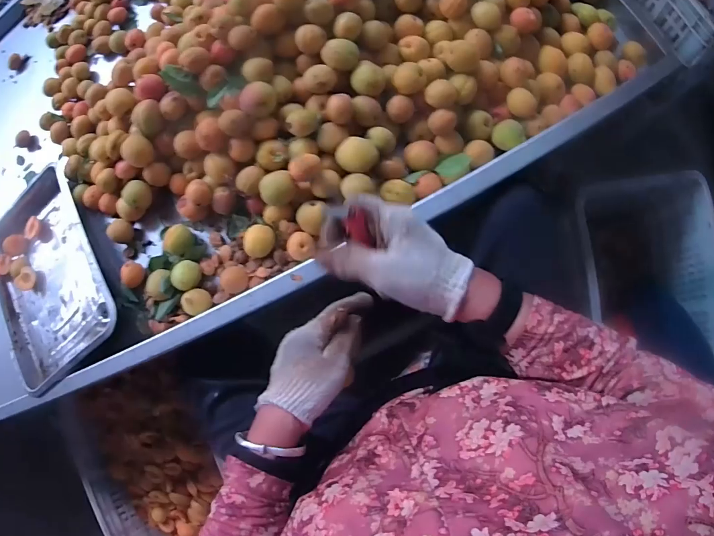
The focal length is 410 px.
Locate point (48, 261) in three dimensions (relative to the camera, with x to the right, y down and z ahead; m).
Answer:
(-0.527, 0.003, 0.568)

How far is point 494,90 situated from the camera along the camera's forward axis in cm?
49.2

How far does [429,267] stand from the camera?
1.027 ft

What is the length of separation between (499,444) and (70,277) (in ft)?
2.10

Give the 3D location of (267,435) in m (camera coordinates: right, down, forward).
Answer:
(-0.075, 0.152, 0.344)

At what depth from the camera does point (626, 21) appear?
50.9cm

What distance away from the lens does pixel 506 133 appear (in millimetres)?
488

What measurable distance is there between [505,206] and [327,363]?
0.29 meters

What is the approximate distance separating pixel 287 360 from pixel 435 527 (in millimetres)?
217

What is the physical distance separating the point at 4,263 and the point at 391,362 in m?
0.72

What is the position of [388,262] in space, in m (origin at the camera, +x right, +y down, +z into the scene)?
(0.024, -0.004, 0.313)

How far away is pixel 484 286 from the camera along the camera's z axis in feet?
1.06

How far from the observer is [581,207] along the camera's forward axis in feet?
2.09

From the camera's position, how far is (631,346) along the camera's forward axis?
298 millimetres

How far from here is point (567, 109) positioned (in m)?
0.50

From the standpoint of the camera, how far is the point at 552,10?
0.49 m

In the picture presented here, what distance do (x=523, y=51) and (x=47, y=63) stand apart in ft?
3.12

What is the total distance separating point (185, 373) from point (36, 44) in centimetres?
85.0
